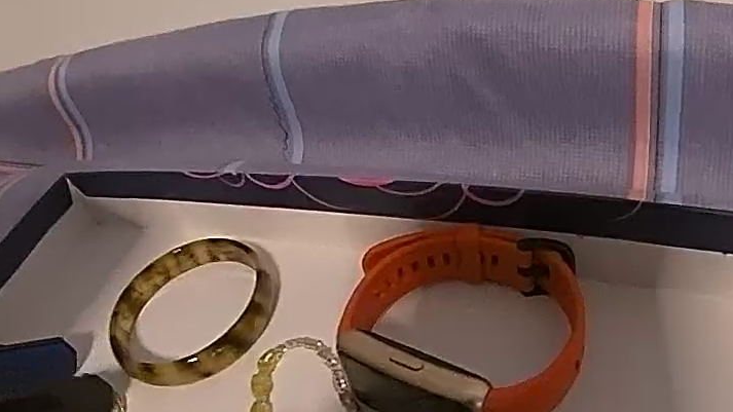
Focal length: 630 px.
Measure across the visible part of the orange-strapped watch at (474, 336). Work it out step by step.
True size ≈ 6.5 cm
Endpoints: (344, 312), (583, 357)
Size in pixels = sqrt((583 - 344)^2 + (357 - 312)^2) = 243 px
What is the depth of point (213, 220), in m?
0.24
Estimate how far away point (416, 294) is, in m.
0.19
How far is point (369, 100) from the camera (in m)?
0.27
